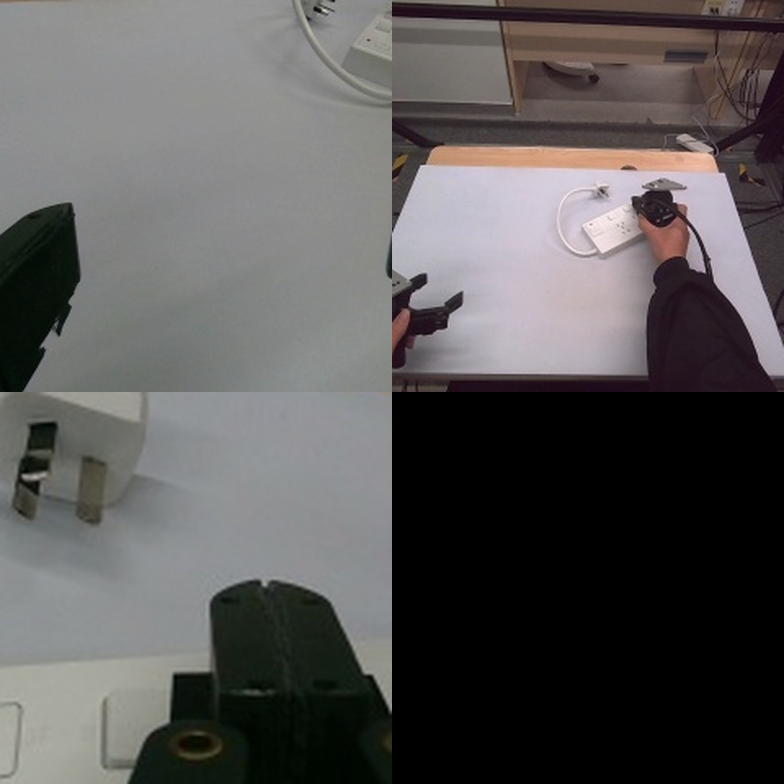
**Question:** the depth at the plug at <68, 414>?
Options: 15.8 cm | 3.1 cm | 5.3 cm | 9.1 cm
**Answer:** 15.8 cm

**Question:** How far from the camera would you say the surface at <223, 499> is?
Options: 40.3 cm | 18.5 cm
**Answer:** 18.5 cm

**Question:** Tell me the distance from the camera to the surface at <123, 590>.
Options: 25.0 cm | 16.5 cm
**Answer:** 16.5 cm

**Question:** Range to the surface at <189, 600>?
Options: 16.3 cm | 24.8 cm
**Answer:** 16.3 cm

